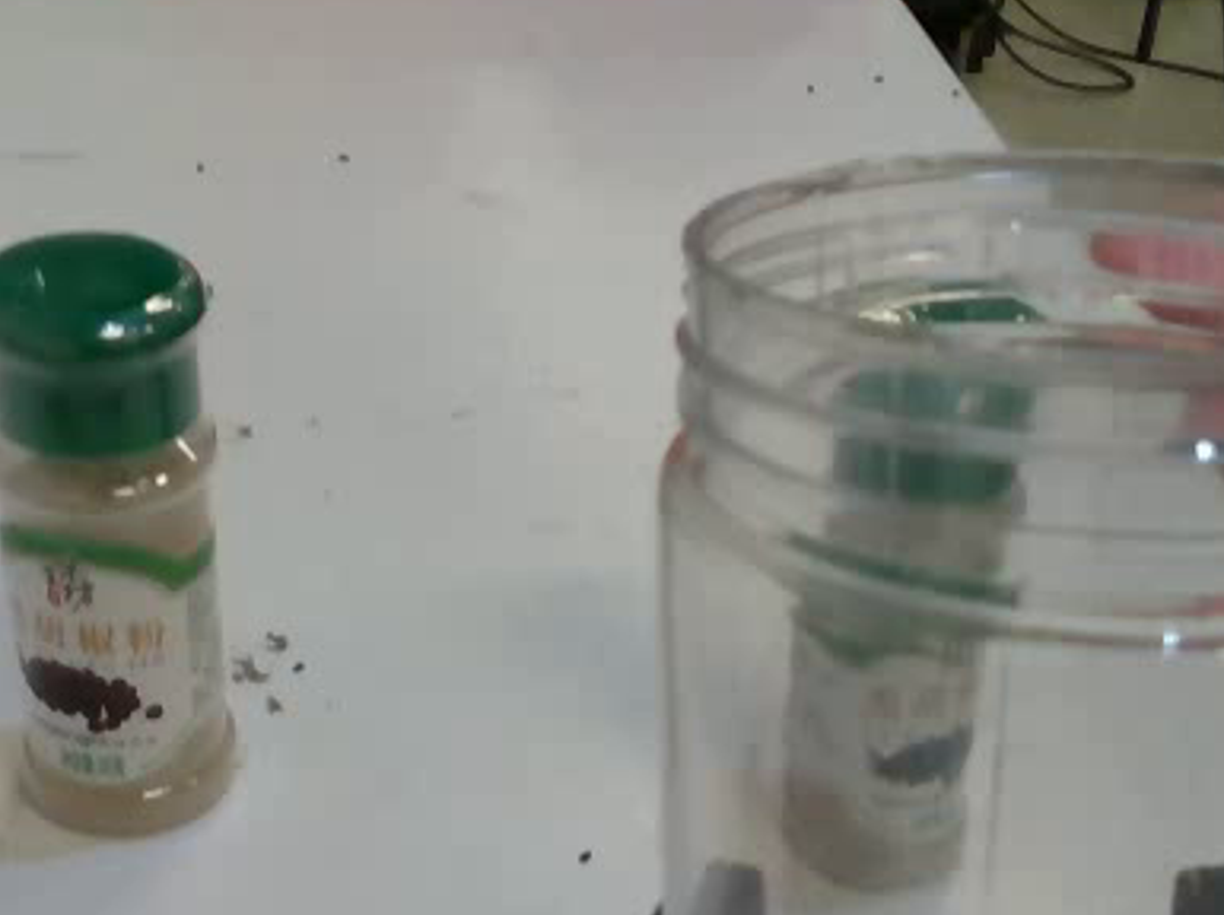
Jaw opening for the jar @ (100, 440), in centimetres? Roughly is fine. 3 centimetres
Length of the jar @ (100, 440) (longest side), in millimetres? 108 millimetres
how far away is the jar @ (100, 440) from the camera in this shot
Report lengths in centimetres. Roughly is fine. 30 centimetres
